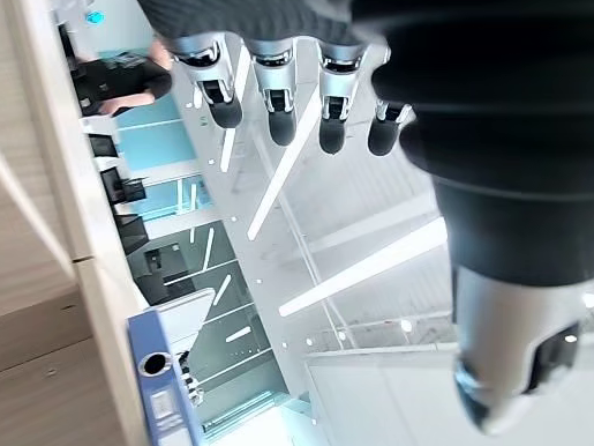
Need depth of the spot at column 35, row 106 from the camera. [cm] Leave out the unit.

39.7

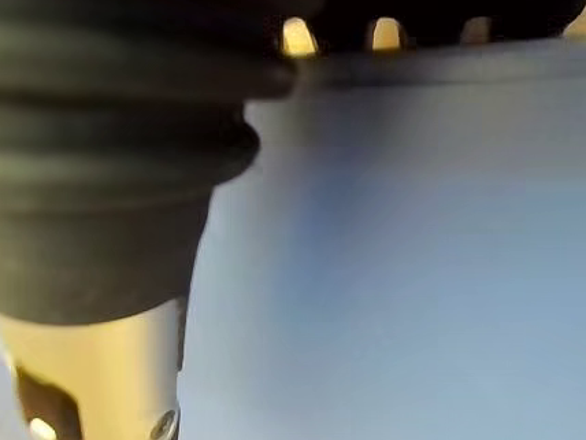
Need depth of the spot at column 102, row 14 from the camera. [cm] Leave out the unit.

4.6

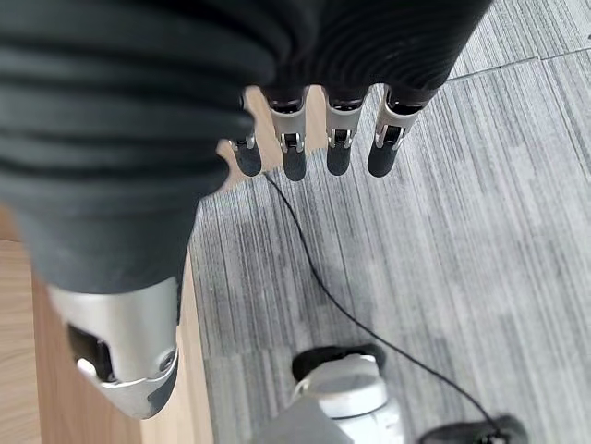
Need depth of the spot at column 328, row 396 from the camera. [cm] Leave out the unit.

29.3

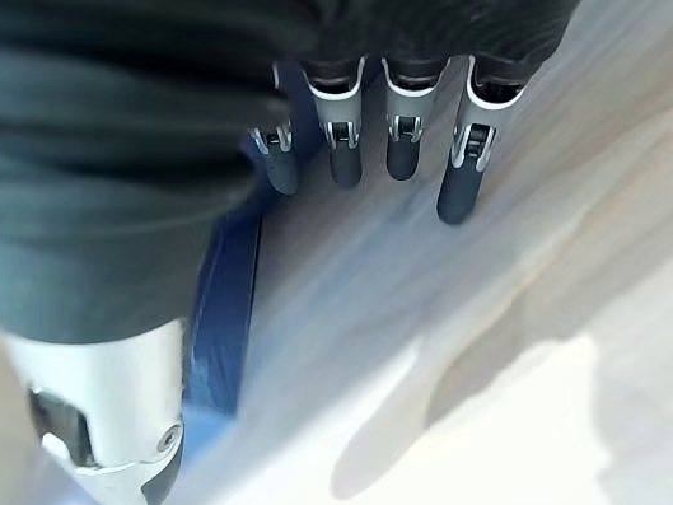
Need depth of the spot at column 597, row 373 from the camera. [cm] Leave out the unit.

10.7

